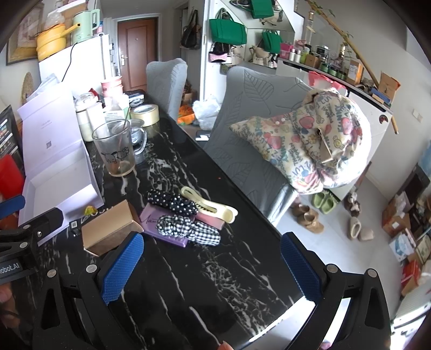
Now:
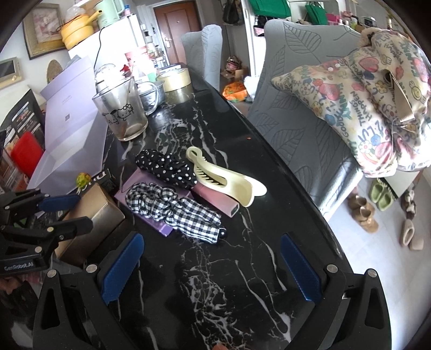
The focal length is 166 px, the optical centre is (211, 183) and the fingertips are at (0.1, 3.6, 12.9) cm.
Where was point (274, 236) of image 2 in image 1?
[247, 237]
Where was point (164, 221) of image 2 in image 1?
[187, 237]
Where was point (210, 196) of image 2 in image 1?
[206, 219]
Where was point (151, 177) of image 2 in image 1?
[162, 209]
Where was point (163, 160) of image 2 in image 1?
[176, 199]
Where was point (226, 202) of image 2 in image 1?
[217, 221]
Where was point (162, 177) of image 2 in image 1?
[176, 210]
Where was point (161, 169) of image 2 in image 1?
[175, 205]
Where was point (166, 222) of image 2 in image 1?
[188, 237]
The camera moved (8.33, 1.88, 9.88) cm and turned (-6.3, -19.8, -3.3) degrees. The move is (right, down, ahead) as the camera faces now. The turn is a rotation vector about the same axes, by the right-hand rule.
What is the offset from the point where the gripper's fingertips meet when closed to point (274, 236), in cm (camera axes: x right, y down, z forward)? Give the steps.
In image 1: (247, 237)
Lens distortion: too large to triangulate
Depth ≈ 13.7 cm
Right of the camera ≈ 5.6 cm
Down from the camera ≈ 4.7 cm
Offset = (right, down, depth) - fingertips = (5.6, 4.7, 13.7) - (0.1, 3.6, 12.9) = (5.5, 1.1, 0.8) cm
Would closing now pinch that exact spot? no
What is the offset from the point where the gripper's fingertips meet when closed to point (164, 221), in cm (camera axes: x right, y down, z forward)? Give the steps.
In image 1: (187, 237)
Lens distortion: small
Without the rotation = (187, 237) rotated by (6.3, 19.8, 3.3) degrees = (242, 218)
Disparity in x = 242 - 164 = 78 px
Pixels from centre = 242 - 211 = 31 px
Depth = (focal length * move right - pixels from centre * move ahead) / disparity = (166 * 8.33 - 31 * 9.88) / 78 = (1382.78 - 306.28) / 78 = 1076.5 / 78 = 13.8 cm
Right of the camera ≈ -4.1 cm
Down from the camera ≈ 3.2 cm
Offset = (right, down, depth) - fingertips = (-4.1, 3.2, 13.8) - (0.1, 3.6, 12.9) = (-4.2, -0.4, 0.9) cm
Would closing now pinch that exact spot? maybe
